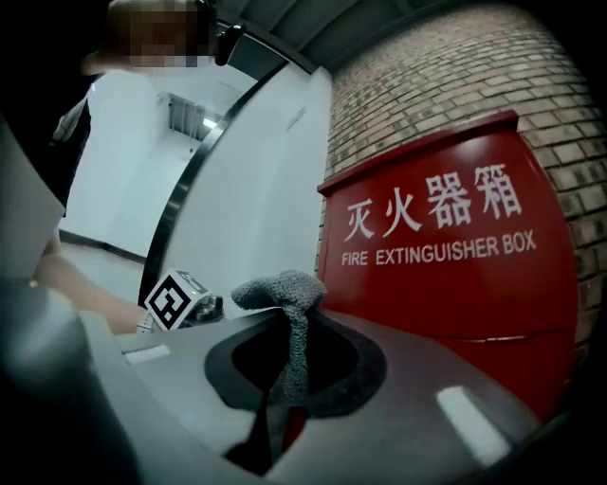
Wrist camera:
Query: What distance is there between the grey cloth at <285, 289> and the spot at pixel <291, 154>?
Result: 710 mm
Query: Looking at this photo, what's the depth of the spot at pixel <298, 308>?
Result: 94 mm
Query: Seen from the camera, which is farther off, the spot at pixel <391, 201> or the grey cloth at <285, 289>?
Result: the spot at pixel <391, 201>
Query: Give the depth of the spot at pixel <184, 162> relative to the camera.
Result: 2161 mm
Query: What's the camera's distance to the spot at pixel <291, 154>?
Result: 649 mm
